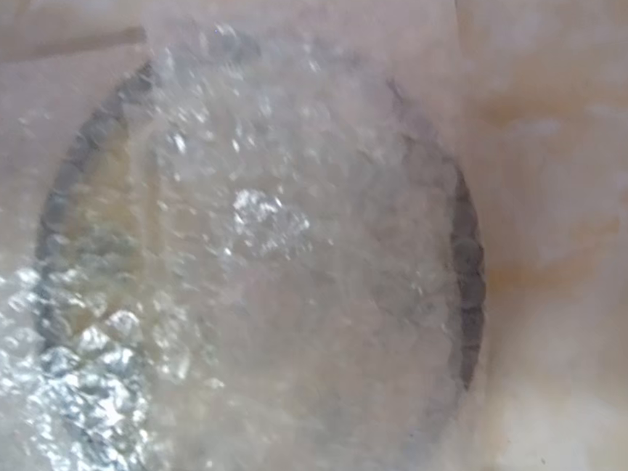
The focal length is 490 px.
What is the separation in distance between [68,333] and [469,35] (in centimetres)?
17.8

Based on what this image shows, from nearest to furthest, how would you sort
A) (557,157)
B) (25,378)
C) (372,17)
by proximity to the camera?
(557,157), (372,17), (25,378)

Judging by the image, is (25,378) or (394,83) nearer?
(394,83)

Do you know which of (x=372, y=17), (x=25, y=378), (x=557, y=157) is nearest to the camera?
(x=557, y=157)

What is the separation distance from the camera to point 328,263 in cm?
16.9

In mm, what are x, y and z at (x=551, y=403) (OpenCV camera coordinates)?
(74, 49, 147)

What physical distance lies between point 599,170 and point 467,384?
0.250 feet

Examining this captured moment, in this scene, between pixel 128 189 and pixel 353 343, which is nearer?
pixel 353 343

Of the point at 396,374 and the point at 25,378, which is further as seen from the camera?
the point at 25,378

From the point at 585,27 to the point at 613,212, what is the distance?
0.187ft

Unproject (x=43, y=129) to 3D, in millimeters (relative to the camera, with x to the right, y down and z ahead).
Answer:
(-109, -40, 206)

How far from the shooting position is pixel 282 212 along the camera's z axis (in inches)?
6.81

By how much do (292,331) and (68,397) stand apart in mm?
90

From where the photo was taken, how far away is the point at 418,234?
16.3 cm

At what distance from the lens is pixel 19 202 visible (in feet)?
0.673

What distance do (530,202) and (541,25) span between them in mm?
55

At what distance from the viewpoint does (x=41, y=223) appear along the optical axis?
0.201 metres

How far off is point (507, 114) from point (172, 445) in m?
0.159

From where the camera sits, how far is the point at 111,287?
18.5 cm

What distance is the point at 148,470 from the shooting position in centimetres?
17.8

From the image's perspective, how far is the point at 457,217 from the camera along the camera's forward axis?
6.30 inches

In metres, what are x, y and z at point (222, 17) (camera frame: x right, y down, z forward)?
(-0.034, -0.078, 0.190)

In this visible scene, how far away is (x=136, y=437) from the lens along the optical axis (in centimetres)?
17.8
